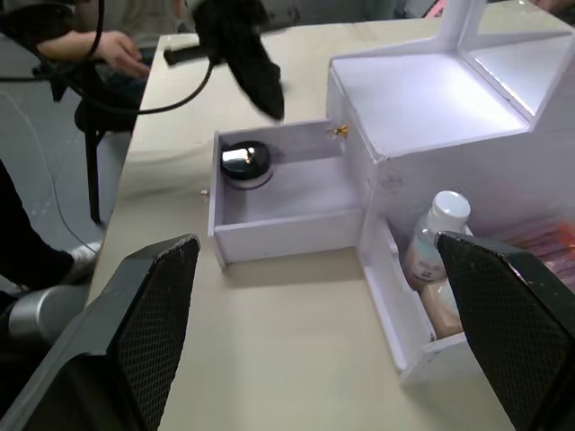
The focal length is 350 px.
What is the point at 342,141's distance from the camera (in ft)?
1.078

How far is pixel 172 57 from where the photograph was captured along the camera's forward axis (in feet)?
0.934

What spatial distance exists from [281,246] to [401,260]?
10.4 cm

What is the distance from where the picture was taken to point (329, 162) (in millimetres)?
403

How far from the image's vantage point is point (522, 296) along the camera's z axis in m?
0.067

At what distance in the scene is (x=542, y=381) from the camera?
0.204 feet

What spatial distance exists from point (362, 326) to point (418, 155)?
5.60 inches

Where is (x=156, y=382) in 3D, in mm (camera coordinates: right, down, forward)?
(-26, 34, 70)

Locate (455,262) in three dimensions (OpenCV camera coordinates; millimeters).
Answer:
(44, 13, 92)

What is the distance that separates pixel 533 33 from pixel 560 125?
18.7cm

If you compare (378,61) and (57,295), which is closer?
(378,61)

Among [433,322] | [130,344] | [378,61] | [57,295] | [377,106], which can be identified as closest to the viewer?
[130,344]

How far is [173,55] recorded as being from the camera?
0.285m

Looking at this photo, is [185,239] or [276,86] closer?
[185,239]

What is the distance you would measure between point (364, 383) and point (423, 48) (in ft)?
1.044

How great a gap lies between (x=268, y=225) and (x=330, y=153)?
15.0cm

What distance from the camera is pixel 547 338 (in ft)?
0.200

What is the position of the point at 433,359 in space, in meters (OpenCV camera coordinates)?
(0.092, 0.093, 0.219)

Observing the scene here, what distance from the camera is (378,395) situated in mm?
251

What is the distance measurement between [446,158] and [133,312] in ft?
0.790

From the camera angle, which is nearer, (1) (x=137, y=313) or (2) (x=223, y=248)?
(1) (x=137, y=313)

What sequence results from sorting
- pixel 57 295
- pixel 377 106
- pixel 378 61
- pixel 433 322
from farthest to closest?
1. pixel 57 295
2. pixel 378 61
3. pixel 377 106
4. pixel 433 322

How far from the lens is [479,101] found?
287 millimetres
